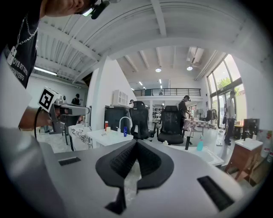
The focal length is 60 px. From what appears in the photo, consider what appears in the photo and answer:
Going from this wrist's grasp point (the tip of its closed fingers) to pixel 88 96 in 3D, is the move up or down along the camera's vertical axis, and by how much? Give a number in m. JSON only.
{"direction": "up", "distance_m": 0.470}

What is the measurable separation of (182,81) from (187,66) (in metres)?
1.633

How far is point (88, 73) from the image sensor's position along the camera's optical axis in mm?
2069

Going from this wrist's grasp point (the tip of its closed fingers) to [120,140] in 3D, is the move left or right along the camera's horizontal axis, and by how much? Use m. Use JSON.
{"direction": "left", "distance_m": 0.244}

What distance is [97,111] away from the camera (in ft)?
4.298

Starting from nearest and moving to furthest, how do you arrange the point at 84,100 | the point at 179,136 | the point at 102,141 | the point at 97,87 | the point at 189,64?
the point at 102,141, the point at 179,136, the point at 97,87, the point at 84,100, the point at 189,64

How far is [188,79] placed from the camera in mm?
5437

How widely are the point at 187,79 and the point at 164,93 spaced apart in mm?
3011

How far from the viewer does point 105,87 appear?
148.3cm

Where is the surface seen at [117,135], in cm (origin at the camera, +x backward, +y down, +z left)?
(-111.8, 49.7, 35.6)

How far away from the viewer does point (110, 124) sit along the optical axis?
146.5cm

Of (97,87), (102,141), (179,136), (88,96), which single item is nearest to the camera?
(102,141)

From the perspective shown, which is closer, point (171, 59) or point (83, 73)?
point (83, 73)

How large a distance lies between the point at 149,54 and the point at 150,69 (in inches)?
79.79

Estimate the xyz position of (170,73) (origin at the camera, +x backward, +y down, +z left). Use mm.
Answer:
(-6183, -3954, -3697)

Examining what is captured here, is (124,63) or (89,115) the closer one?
(89,115)

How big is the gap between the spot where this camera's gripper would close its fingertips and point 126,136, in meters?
1.087

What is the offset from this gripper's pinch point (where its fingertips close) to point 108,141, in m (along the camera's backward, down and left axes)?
(-0.737, 0.430, 0.421)

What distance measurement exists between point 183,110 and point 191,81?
6.067 m

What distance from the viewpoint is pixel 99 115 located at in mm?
1346

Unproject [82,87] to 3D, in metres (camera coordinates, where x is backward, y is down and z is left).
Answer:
(-3.420, -1.433, 3.679)

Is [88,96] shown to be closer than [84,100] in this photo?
Yes

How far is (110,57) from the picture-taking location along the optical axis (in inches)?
56.59

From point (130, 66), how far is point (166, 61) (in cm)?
384.0

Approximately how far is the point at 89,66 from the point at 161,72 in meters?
7.026

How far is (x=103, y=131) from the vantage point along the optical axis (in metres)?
1.177

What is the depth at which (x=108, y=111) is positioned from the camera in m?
1.519
